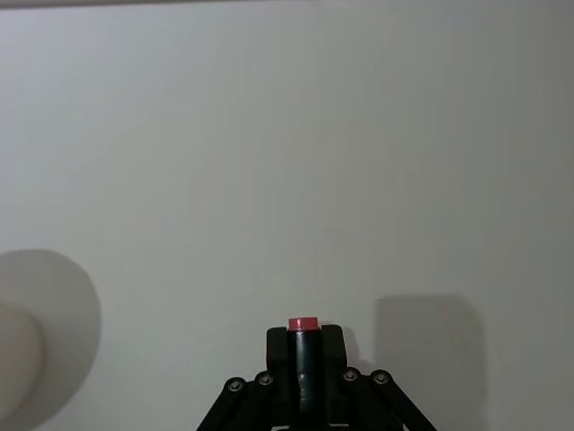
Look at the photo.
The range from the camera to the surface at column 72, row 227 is 25.0 cm.
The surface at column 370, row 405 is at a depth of 13.0 cm.
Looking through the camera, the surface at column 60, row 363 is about 22.1 cm away.
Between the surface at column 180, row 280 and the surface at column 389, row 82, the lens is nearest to the surface at column 180, row 280.
